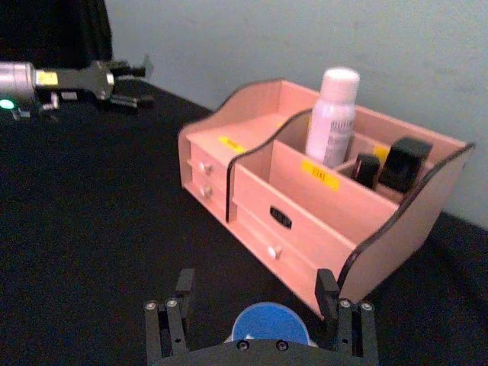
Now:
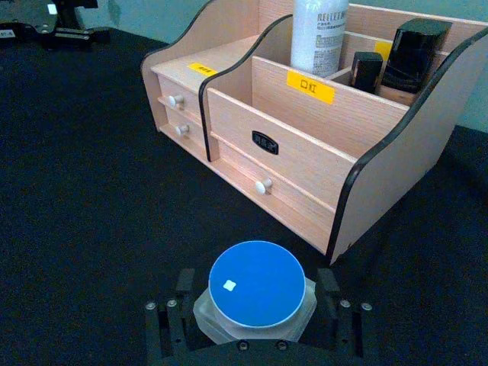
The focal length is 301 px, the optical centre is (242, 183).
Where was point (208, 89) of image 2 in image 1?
[236, 164]
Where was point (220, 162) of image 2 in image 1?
[237, 224]
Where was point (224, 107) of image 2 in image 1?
[248, 182]
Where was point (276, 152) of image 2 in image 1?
[289, 227]
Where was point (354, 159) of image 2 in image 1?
[353, 245]
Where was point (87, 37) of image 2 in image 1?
[135, 105]
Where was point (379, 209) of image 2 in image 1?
[371, 283]
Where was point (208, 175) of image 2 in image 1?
[224, 233]
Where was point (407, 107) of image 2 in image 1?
[397, 206]
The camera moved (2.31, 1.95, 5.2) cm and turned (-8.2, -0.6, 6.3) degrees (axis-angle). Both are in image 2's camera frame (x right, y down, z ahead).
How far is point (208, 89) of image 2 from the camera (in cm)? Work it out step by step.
Match in image 1: (236, 164)
Lens distortion: small
With the camera's turn undone = (236, 164) rotated by (8.2, 0.6, -6.3) degrees = (235, 121)
Parallax in y = 121 - 89 = 32 px
Pixels from centre = 121 - 183 = -62 px
Depth = (focal length · move down - pixels from centre · move ahead) / parallax = (301 · 1.95 - (-62) · 5.2) / 32 = (586.95 - (-322.4)) / 32 = 909.35 / 32 = 28.4 cm
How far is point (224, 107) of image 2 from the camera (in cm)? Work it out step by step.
Match in image 1: (248, 182)
Lens distortion: small
With the camera's turn undone = (248, 182) rotated by (8.2, 0.6, -6.3) degrees = (249, 138)
Parallax in y = 138 - 107 = 31 px
Pixels from centre = 138 - 183 = -45 px
Depth = (focal length · move down - pixels from centre · move ahead) / parallax = (301 · 1.95 - (-45) · 5.2) / 31 = (586.95 - (-234)) / 31 = 820.95 / 31 = 26.5 cm
